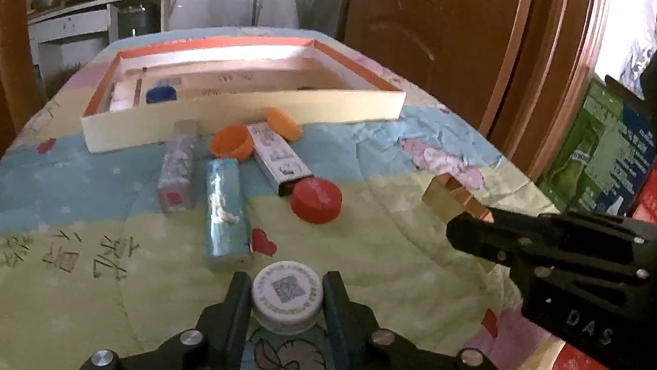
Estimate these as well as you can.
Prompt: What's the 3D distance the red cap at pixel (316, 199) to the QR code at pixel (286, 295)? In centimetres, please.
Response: approx 7.0cm

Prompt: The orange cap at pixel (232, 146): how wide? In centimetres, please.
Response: I'd say 3.1cm.

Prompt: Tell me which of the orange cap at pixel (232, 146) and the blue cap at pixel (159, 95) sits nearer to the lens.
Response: The orange cap is nearer the lens.

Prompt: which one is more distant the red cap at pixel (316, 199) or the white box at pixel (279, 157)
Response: The farther one is the white box.

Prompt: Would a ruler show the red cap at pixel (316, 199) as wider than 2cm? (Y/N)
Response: Y

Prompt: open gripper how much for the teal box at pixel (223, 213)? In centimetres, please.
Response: Around 2.1cm across.

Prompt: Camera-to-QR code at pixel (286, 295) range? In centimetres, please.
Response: Its depth is about 11.3cm.

